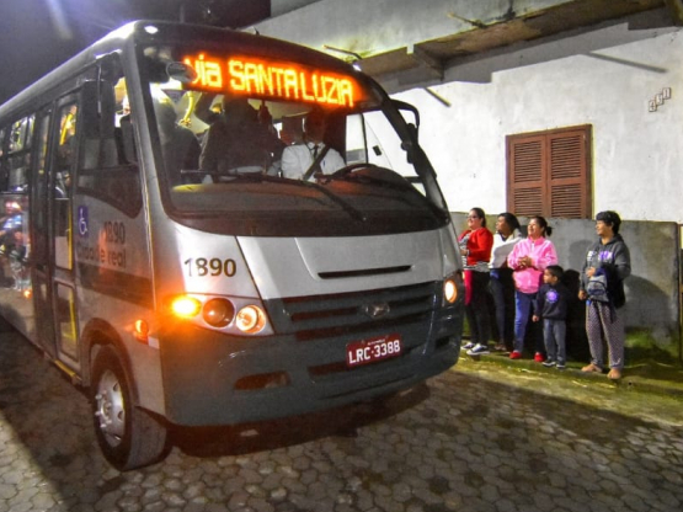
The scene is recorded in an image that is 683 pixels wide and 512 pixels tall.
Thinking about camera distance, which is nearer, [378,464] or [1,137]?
[378,464]

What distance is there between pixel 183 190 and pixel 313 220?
764 millimetres

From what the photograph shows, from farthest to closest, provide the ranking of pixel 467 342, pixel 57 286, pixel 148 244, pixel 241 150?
pixel 467 342 > pixel 57 286 > pixel 241 150 > pixel 148 244

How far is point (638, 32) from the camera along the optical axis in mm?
7805

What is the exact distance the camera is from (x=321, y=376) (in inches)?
126

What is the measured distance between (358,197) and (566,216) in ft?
19.8

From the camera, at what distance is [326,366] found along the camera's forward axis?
10.5ft

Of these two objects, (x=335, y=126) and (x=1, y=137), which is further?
(x=1, y=137)

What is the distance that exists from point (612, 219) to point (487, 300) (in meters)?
1.98

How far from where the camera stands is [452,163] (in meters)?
10.0

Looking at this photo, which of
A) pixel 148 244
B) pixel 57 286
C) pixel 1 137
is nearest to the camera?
pixel 148 244

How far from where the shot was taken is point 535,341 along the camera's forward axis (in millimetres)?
7271

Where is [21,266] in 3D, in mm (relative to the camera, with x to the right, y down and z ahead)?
(-3144, 89, 5475)

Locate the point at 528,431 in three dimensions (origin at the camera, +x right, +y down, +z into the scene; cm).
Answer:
(153, 142, 434)

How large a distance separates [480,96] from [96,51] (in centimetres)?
737

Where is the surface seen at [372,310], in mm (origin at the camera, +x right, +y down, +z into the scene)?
(203, 340, 3395)

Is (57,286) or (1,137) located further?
(1,137)

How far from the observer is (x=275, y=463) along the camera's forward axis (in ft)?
12.3

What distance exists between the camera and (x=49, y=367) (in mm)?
6022

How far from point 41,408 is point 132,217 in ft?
8.64

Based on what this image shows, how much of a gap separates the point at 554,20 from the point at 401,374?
7269mm

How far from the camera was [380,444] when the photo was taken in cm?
400

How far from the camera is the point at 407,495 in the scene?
131 inches
